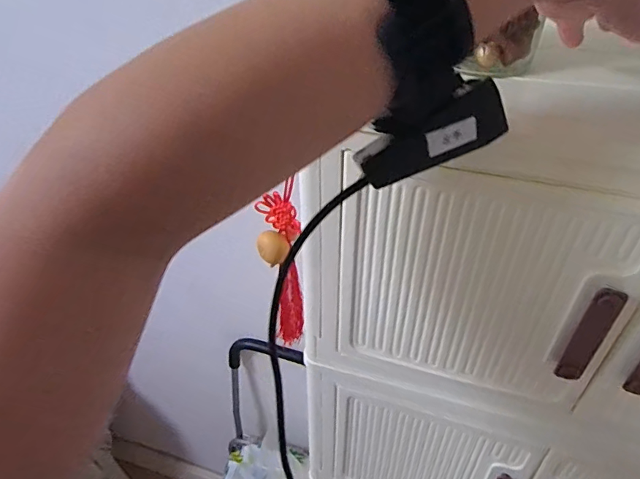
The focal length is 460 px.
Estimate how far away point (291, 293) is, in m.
0.390
